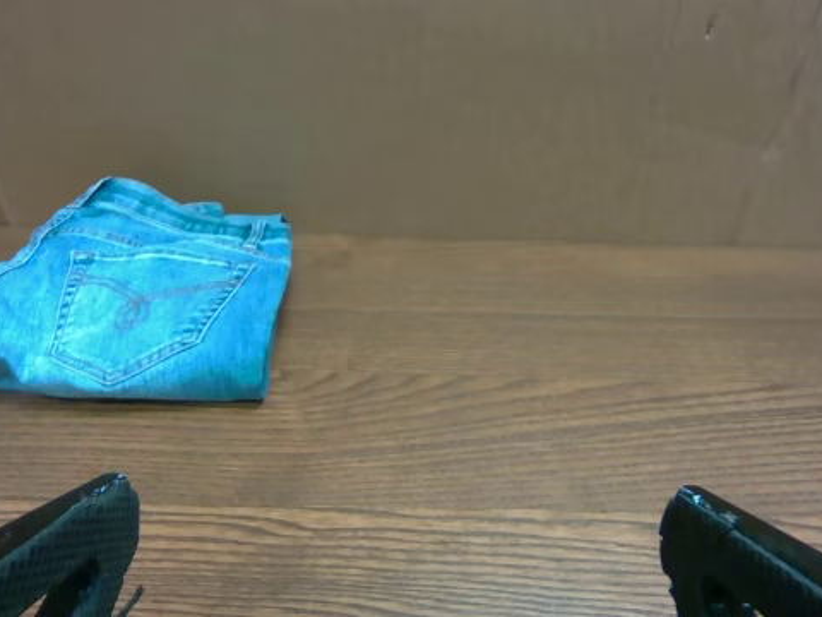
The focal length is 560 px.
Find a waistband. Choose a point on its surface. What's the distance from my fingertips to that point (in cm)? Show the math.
Where the fingertips would meet: at (399, 507), depth ≈ 9.5 cm
Waistband: at (125, 194), depth ≈ 52.6 cm
Ahead = object depth − fingertip depth = 52.6 − 9.5 = 43.1 cm
Right of the fingertips ≈ -26.5 cm
Down from the fingertips ≈ -14.4 cm
Distance = √(ahead² + right² + down²) = √(43.1² + (-26.5)² + (-14.4)²) = 52.6 cm
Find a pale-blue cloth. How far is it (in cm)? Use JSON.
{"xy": [125, 309], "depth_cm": 39.6}
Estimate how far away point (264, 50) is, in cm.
52.1
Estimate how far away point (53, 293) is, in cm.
40.7
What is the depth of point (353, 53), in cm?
52.3
